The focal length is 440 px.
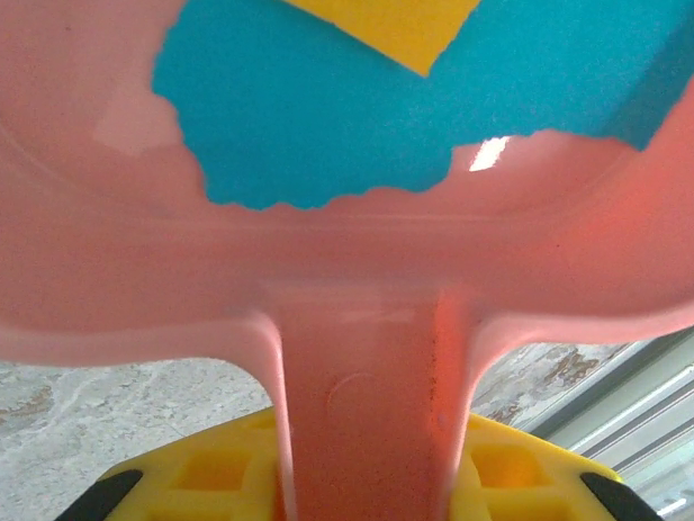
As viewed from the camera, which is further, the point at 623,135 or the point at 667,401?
the point at 667,401

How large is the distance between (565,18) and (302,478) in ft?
0.289

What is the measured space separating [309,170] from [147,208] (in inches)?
1.23

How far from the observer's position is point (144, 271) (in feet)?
0.226

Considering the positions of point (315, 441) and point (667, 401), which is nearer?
point (315, 441)

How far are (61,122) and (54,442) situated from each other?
119 mm

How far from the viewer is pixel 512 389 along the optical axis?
0.164m

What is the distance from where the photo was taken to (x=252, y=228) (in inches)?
3.25

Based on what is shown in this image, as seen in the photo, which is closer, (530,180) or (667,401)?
(530,180)

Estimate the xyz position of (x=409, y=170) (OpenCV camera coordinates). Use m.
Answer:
(0.012, -0.017, 0.085)

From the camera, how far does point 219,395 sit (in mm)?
143

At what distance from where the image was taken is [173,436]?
0.504 feet

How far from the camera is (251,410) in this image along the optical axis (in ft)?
0.491

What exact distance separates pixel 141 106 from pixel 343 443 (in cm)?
6.7

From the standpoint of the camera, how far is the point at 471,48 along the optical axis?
0.256 feet

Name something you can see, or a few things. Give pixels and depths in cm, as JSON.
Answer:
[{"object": "dustpan", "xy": [100, 272], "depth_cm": 6.8}]

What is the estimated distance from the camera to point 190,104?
0.079 metres

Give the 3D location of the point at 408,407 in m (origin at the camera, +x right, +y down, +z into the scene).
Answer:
(0.008, 0.020, 0.059)
